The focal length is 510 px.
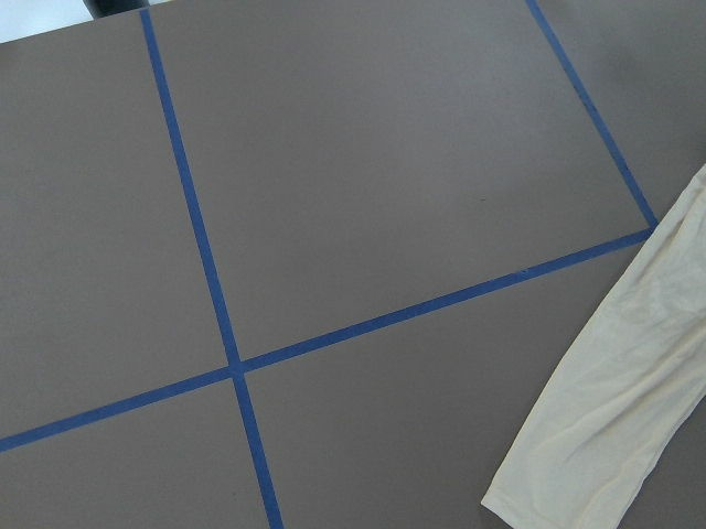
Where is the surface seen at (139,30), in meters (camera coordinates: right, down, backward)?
(-0.222, -0.247, -0.532)

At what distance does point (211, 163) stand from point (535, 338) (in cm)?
33.5

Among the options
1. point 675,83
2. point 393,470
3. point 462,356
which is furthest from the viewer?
point 675,83

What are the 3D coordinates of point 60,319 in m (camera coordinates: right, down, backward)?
(-0.250, 0.044, -0.436)

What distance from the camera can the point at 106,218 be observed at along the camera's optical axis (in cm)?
46.5

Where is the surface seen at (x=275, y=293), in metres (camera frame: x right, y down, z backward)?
(-0.068, 0.023, -0.449)

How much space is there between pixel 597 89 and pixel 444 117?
0.163 meters

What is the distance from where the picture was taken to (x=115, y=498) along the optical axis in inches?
15.53

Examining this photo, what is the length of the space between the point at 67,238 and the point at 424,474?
36.9 cm

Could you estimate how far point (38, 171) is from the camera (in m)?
0.478

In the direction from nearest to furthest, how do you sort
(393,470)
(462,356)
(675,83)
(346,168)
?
1. (393,470)
2. (462,356)
3. (346,168)
4. (675,83)

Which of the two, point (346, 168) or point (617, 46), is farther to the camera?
point (617, 46)

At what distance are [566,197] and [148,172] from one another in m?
0.394

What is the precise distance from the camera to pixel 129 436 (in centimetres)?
40.9

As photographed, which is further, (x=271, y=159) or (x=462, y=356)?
(x=271, y=159)

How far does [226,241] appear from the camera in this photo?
1.516 ft

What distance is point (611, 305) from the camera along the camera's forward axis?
17.75 inches

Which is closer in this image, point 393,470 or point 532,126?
point 393,470

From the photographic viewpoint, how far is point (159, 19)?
1.759 ft

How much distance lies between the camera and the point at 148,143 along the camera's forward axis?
490 mm

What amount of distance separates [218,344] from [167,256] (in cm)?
9.4

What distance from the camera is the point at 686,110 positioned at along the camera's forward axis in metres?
0.518

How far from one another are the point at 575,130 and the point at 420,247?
0.202 meters
